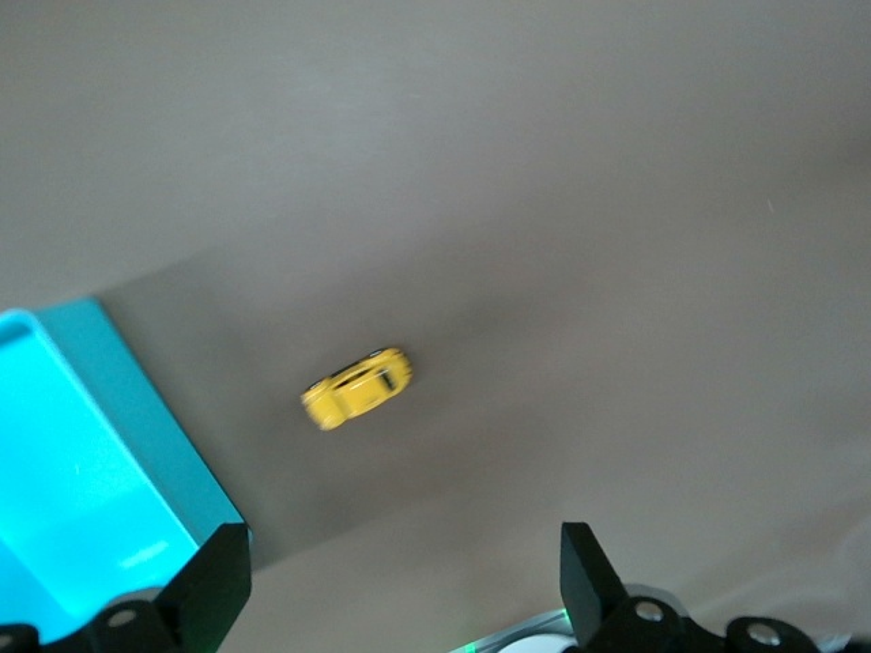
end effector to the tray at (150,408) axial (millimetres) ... 328
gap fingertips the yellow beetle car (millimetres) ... 341
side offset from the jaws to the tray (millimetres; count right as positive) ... -264
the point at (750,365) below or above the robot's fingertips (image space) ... above
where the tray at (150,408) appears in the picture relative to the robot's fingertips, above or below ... above
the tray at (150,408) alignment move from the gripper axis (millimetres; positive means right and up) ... [-264, -39]
